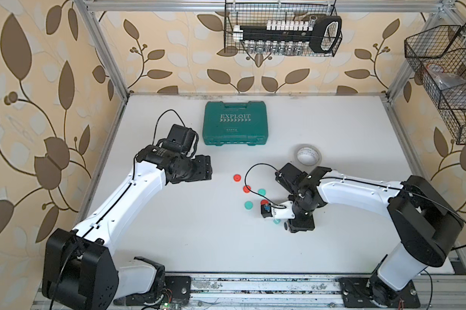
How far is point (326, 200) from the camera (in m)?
0.634
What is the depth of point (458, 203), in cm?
87.8
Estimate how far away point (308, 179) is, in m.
0.674
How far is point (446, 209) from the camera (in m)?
0.457
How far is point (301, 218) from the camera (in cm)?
77.1
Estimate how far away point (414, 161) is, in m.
1.073
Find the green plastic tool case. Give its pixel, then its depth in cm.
(246, 123), 107.5 cm
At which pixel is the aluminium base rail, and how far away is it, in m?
(454, 304), 0.744 m
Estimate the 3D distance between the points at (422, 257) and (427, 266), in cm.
1.9
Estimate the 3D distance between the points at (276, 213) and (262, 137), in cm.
31.0
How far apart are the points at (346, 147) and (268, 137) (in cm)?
28.6
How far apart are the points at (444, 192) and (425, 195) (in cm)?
61.7
